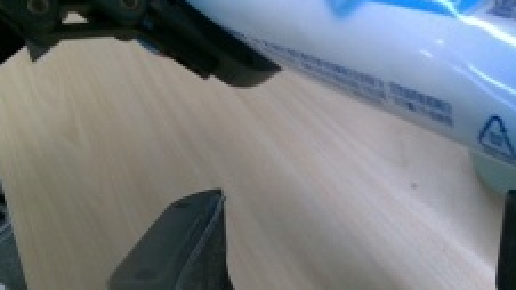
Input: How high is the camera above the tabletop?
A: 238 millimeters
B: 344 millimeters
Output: A
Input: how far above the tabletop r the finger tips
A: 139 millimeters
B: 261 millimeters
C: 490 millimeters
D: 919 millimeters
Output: A
